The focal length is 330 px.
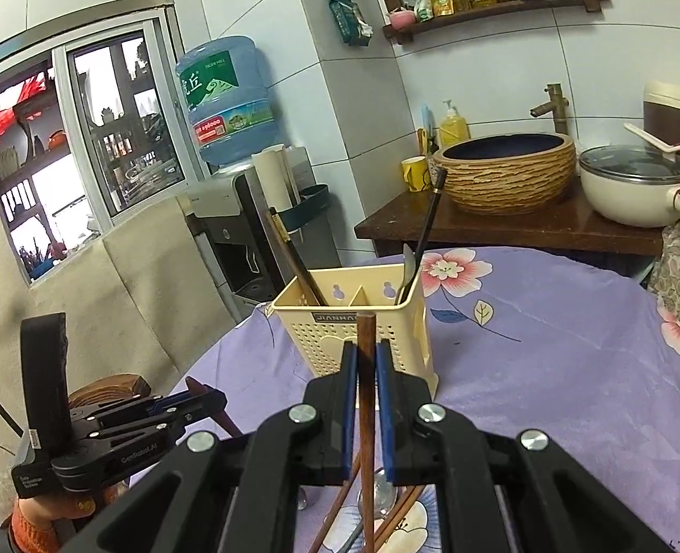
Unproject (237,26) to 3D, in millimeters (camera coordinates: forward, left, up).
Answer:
(857, 374, 845)

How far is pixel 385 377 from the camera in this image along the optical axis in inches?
3.85

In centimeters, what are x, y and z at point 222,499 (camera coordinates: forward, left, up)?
(6.3, 2.9, -5.3)

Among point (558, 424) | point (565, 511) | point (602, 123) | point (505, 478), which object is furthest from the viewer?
point (602, 123)

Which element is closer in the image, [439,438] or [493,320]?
[439,438]

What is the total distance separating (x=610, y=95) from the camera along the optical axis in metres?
0.616

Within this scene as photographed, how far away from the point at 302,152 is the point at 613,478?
1045mm

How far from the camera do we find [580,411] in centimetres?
24.5

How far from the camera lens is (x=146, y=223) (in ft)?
3.112

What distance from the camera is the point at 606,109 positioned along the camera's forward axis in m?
0.647

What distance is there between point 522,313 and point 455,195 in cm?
42.7

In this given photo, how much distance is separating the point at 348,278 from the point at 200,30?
1.235 m

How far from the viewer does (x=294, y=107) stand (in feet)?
3.005

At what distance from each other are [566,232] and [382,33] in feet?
3.019

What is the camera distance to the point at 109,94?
33.30 inches

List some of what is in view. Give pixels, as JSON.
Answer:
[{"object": "brown chopstick", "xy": [366, 429]}]

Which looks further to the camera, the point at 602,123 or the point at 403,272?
the point at 602,123

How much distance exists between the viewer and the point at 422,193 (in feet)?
3.402
